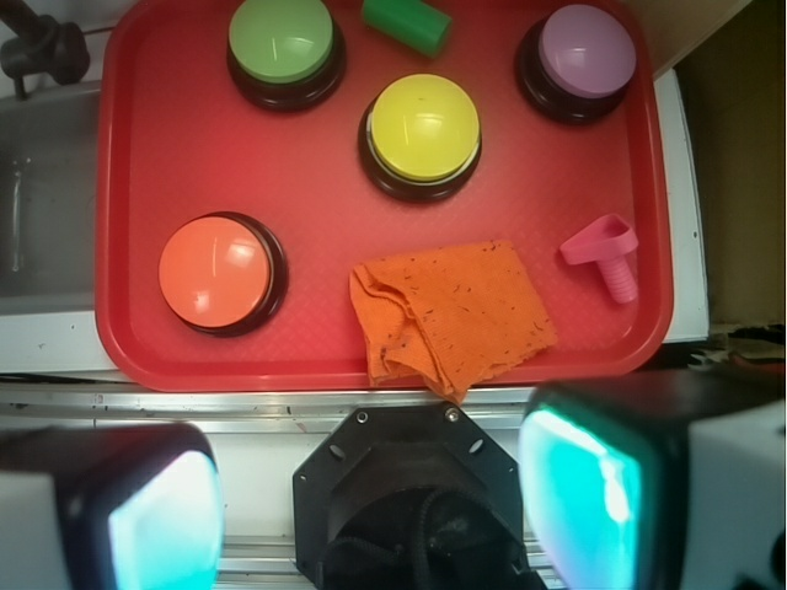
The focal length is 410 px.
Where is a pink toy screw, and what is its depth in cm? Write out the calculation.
Location: (603, 245)
Edge pixels: (583, 229), (634, 280)
Apparent size = sqrt((634 - 583)^2 + (280 - 229)^2) = 72 px
Actual size: about 5.1 cm
Distance from the camera = focal length * actual size / apparent size = 410 * 5.1 / 72 = 29.0 cm
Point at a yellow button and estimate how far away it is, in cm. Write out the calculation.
Location: (424, 117)
Edge pixels: (370, 127), (478, 127)
Apparent size = 478 - 370 = 108 px
Actual size: about 7.0 cm
Distance from the camera = focal length * actual size / apparent size = 410 * 7.0 / 108 = 26.6 cm
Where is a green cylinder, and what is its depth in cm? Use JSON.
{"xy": [413, 23], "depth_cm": 27.5}
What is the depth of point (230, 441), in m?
0.28
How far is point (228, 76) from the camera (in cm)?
29.6
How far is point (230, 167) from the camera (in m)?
0.29
